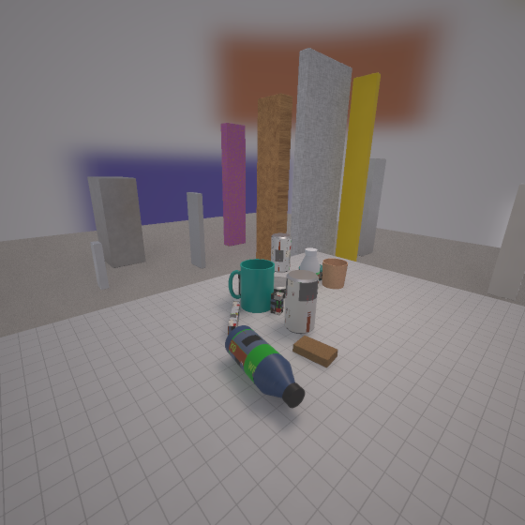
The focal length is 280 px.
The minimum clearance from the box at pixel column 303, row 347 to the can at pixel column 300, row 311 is 2.5 cm.
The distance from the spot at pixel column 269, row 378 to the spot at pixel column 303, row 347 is 13.3 cm.
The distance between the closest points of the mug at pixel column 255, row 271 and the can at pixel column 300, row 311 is 6.1 cm.
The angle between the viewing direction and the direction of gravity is 72°.
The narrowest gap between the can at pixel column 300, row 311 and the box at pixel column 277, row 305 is 2.9 cm.
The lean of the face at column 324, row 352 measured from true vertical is 89°.
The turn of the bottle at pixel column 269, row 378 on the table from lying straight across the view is 57°.
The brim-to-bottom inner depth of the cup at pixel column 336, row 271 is 7.0 cm.
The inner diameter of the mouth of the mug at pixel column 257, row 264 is 7.7 cm.
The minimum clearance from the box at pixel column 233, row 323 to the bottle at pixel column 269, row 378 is 4.4 cm.
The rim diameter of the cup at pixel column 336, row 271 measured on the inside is 6.7 cm.
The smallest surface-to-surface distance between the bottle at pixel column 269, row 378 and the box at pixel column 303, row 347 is 5.8 cm.
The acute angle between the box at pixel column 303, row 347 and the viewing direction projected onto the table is 51°.
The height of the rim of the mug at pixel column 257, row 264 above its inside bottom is 10.7 cm.
